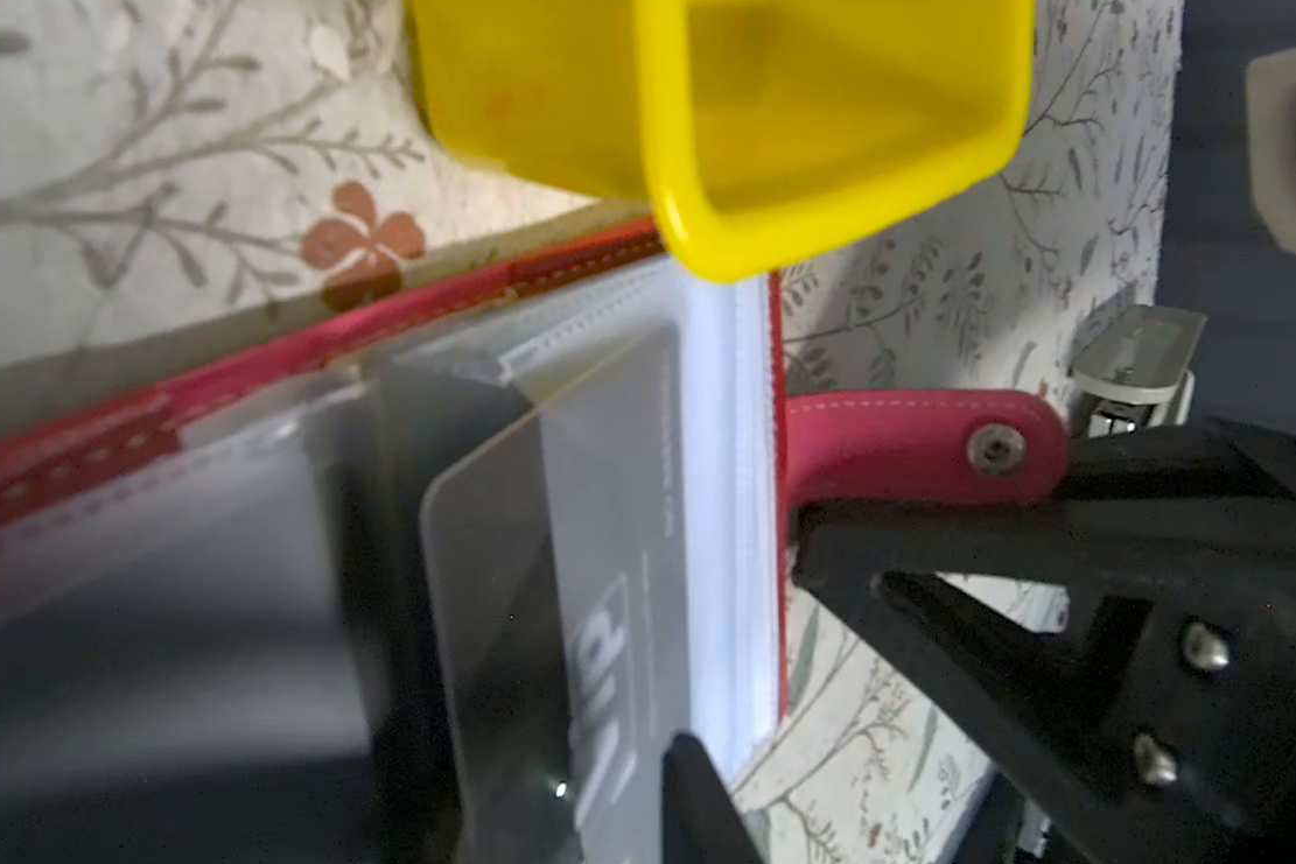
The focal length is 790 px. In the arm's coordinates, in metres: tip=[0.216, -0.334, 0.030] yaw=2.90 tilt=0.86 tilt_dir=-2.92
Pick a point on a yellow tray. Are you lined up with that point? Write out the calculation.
Yellow tray: at (796, 50)
Spot straight below the gripper: (548, 782)
Gap right in the picture ≈ 0.065 m
Gap up in the picture ≈ 0.091 m
Picture right, in the arm's axes = (cos(yaw), sin(yaw)) = (cos(2.90), sin(2.90)) = (-0.971, 0.239)
Picture up, in the arm's axes = (-sin(yaw), cos(yaw)) = (-0.239, -0.971)
Move = gap right × picture right + gap up × picture up = 0.065 × (-0.971, 0.239) + 0.091 × (-0.239, -0.971) = (-0.085, -0.073) m
New position = tip + move = (0.216, -0.334) + (-0.085, -0.073) = (0.131, -0.407) m
Distance to move = √((-0.085)² + (-0.073)²) = 0.112 m
Lined up (within 0.02 m)? 0.112 ≥ 0.02, so no
